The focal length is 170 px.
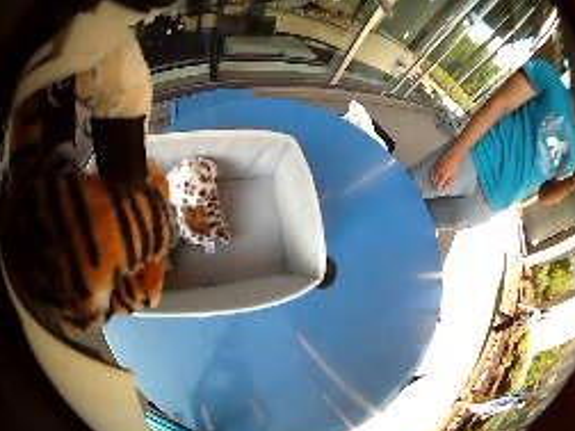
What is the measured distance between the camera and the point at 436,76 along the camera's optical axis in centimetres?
231.8

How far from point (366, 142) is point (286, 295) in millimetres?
558

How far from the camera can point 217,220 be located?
28.6cm

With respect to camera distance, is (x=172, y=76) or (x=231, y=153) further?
(x=172, y=76)

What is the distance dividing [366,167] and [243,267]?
1.482 ft

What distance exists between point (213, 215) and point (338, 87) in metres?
1.928

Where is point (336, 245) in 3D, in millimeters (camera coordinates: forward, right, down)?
(402, 116, 73)

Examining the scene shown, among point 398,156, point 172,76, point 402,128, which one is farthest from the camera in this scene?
point 402,128

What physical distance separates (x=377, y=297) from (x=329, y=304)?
0.468 ft

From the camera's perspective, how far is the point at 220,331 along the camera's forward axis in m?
0.290

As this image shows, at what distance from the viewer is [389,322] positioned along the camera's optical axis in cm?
37.9

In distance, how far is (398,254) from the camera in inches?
17.50

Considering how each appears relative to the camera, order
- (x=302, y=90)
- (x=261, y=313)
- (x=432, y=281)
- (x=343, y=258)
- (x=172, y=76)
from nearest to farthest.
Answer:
(x=261, y=313) < (x=343, y=258) < (x=432, y=281) < (x=172, y=76) < (x=302, y=90)

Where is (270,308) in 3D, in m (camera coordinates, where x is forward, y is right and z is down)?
(0.328, -0.037, 0.188)

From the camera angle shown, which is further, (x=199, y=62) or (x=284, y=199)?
(x=199, y=62)

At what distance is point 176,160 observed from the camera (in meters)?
0.259

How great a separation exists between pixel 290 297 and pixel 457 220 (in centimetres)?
82.6

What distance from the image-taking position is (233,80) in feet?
3.419

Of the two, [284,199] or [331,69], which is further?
[331,69]

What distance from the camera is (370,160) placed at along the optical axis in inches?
20.16

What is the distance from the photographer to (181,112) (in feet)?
2.326

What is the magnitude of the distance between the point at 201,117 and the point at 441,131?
4.336 meters

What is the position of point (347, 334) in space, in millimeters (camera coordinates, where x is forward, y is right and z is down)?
(348, 134, 283)
